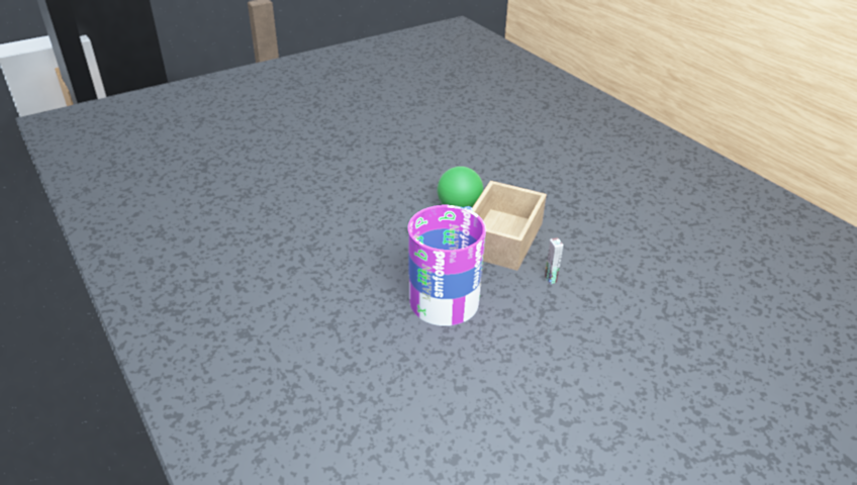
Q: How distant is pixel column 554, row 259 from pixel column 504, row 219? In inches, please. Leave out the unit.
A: 4.9
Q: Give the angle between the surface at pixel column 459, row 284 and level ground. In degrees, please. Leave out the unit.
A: 89
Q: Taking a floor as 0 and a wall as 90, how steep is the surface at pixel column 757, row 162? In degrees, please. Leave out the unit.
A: 90
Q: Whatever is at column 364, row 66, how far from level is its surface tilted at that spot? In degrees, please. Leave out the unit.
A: 0
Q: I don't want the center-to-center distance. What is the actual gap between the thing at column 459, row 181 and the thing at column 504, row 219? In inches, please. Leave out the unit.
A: 0.2
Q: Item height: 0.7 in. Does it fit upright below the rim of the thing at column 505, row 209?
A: Yes
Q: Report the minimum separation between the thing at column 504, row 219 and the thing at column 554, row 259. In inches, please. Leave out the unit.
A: 1.2
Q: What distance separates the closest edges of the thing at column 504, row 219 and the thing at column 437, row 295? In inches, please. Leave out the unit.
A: 0.2
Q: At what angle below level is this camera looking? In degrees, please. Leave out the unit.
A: 38
